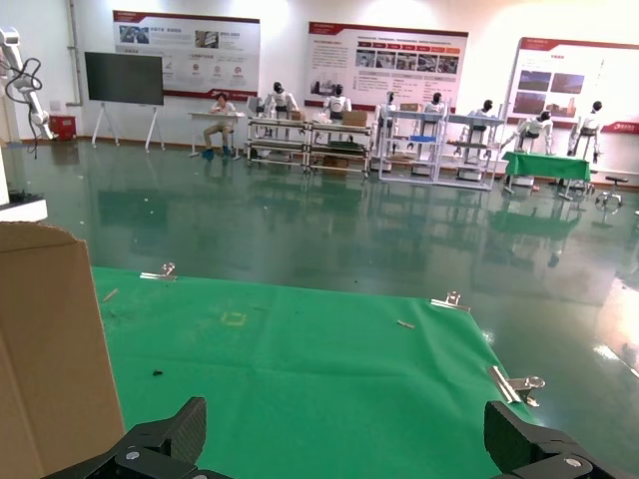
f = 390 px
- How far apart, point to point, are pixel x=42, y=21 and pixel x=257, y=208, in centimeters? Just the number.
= 394.4
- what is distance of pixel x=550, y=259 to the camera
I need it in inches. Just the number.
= 119.0
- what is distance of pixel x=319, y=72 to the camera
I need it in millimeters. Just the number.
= 5469
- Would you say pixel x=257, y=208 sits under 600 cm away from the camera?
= Yes.
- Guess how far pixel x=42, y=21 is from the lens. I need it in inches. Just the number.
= 190.3
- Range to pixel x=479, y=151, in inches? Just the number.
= 211.0
